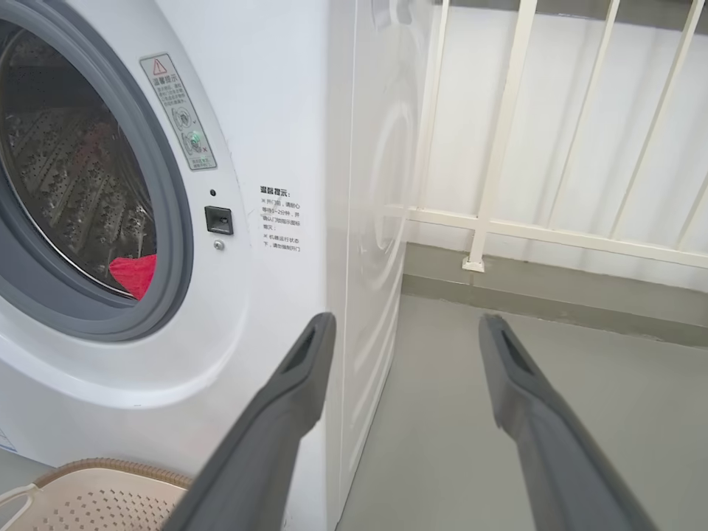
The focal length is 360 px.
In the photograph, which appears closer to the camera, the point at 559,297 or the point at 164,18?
the point at 164,18

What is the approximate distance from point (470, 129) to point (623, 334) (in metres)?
0.71

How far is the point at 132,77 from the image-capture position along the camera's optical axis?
0.28m

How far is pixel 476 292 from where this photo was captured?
998mm

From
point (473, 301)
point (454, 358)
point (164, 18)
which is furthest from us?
point (473, 301)

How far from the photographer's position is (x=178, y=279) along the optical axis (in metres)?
0.34

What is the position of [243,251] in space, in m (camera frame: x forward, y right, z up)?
(0.309, -0.091, 0.012)

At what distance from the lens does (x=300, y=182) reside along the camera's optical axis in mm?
251

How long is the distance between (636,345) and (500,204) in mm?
526

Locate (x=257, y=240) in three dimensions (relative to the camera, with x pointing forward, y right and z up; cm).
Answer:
(28.1, -7.3, 1.9)

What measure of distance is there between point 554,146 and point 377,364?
0.81 meters

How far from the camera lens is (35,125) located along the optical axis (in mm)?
491

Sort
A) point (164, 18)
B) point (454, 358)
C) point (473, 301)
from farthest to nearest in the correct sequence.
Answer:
1. point (473, 301)
2. point (454, 358)
3. point (164, 18)

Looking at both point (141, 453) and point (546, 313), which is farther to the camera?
point (546, 313)

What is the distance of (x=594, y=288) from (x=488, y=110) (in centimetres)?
61.0

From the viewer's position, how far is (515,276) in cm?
106.0

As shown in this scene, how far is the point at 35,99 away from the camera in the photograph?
1.574ft

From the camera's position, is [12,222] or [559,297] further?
[559,297]

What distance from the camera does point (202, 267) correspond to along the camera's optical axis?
332mm

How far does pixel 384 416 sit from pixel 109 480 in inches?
16.35

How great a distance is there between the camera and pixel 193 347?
379 mm

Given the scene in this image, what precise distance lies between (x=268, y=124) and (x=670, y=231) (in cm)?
121.9

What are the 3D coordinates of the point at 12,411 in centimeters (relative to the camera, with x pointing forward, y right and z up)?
(51.2, -45.8, -19.6)
